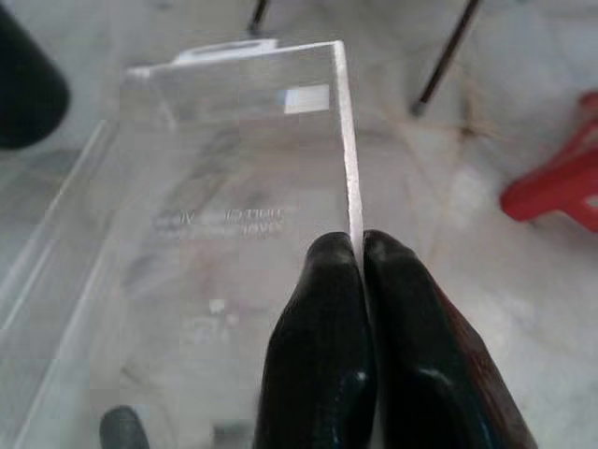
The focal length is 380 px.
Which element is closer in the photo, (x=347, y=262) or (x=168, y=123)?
(x=347, y=262)

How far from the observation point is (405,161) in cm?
83.8

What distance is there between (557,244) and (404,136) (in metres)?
0.379

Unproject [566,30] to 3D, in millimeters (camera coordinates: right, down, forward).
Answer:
(644, -452, 909)

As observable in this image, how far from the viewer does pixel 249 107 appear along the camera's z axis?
16.0cm

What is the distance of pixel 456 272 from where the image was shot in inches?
28.49

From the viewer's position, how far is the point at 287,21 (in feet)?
2.938

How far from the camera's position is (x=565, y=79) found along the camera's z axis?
885 mm

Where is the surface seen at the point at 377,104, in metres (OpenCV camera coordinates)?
(0.181, -0.262, 0.862)

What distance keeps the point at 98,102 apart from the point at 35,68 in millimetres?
134

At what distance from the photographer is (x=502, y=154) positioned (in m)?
0.848

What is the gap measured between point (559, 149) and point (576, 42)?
0.273 m

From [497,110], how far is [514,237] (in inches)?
12.13

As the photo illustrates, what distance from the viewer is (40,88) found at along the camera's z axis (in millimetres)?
818

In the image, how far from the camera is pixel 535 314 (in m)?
0.695

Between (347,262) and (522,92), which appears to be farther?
(522,92)

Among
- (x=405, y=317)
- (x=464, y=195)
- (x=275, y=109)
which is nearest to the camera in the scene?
(x=405, y=317)

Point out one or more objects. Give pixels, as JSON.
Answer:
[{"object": "clear plastic box", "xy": [234, 168]}]
